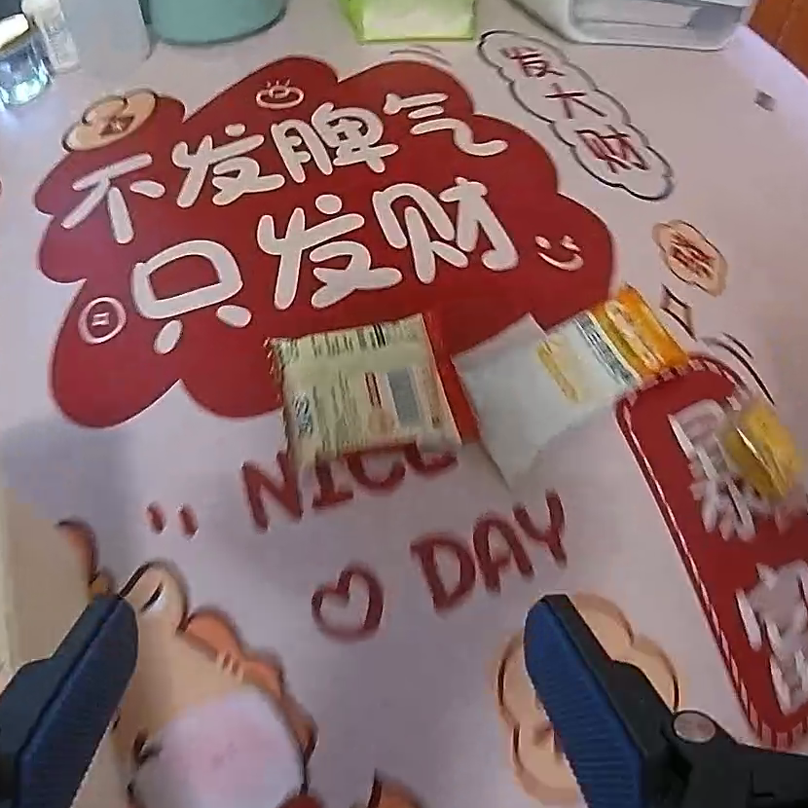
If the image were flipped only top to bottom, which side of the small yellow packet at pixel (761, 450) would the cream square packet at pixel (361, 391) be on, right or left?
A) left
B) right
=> A)
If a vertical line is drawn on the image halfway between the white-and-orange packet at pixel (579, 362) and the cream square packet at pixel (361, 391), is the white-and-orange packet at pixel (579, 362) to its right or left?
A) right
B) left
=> A)
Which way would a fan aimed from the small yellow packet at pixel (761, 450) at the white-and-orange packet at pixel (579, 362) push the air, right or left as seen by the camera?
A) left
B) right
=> A)
